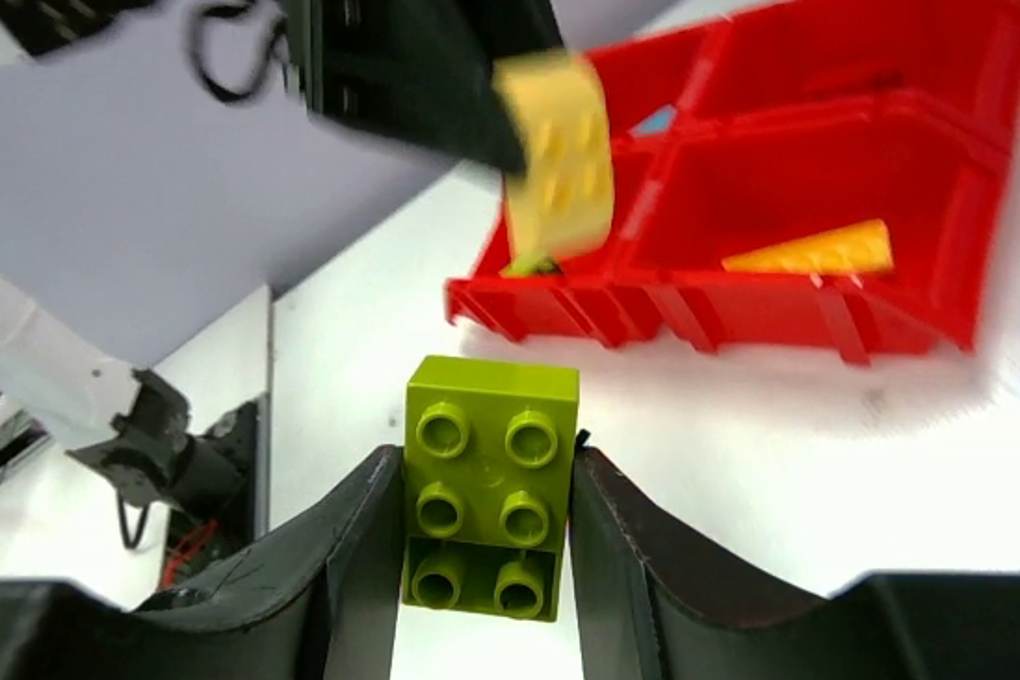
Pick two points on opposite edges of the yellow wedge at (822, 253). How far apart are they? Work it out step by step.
Real span: about 9.7 cm
Endpoints: (724, 268), (891, 244)
Span in pixels = sqrt((891 - 724)^2 + (268 - 244)^2) = 169 px
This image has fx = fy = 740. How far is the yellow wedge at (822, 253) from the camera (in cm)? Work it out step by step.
Depth = focal length * real span / span in pixels = 740 * 9.7 / 169 = 42.5 cm
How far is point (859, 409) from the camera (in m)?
0.385
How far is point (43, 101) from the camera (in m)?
0.688
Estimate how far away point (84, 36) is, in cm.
30.3
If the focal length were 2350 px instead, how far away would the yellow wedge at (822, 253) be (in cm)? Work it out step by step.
Depth = focal length * real span / span in pixels = 2350 * 9.7 / 169 = 134.9 cm
